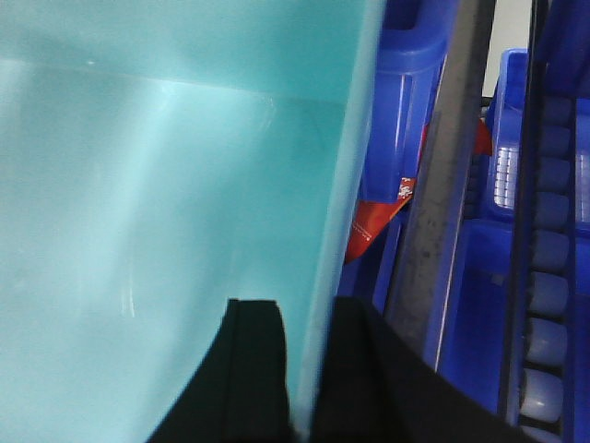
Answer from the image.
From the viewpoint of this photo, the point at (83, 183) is 22.4 cm away.
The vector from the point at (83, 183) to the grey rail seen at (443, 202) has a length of 22.6 cm.
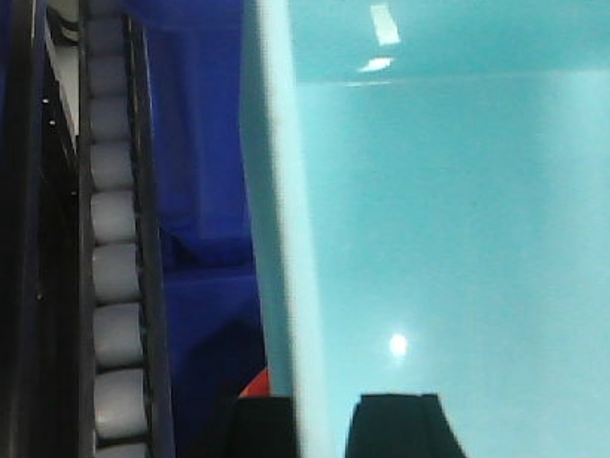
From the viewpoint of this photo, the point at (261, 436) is 9.5 cm away.
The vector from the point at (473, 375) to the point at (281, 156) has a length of 12.2 cm.
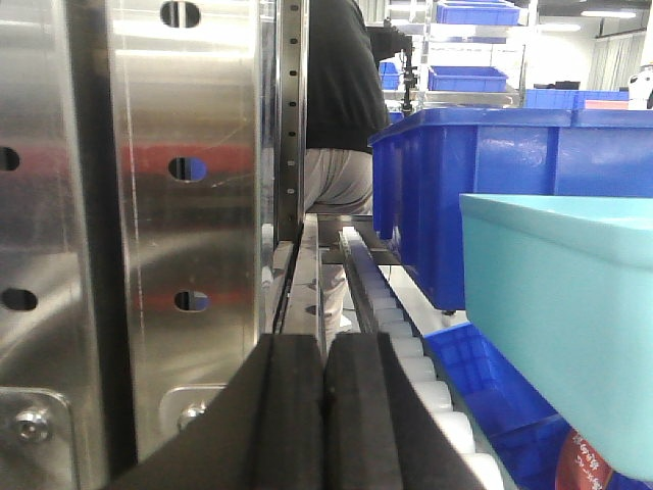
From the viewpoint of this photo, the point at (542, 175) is 42.7 cm away.
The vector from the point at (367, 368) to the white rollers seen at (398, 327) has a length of 33.4 cm.
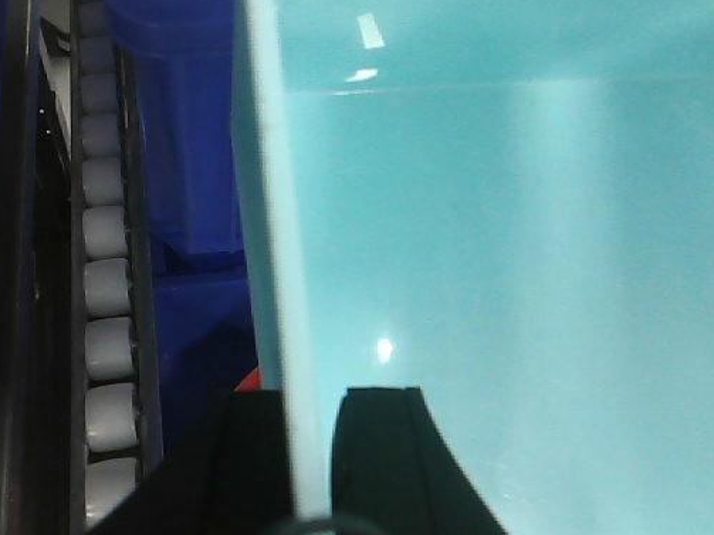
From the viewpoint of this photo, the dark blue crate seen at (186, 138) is 31.4 cm away.
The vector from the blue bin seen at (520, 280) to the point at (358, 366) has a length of 5.5 cm.
